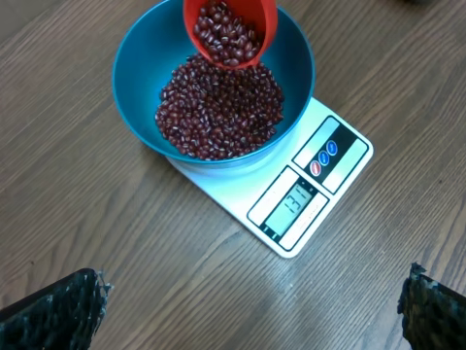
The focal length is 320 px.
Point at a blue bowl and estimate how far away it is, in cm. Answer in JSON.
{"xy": [155, 48], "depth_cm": 29.8}
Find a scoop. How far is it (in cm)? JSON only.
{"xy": [257, 15], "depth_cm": 20.4}
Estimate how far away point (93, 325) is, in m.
0.093
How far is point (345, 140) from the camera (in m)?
0.330
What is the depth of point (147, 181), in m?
0.338
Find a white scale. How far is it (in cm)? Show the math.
Location: (281, 190)
Edge pixels: (228, 211), (320, 102)
Size in pixels = √((320 - 228)² + (211 - 102)²) = 143 px
Real size ≈ 15.0 cm
Distance = focal length · real size / size in pixels = 320 · 15.0 / 143 = 33.6 cm
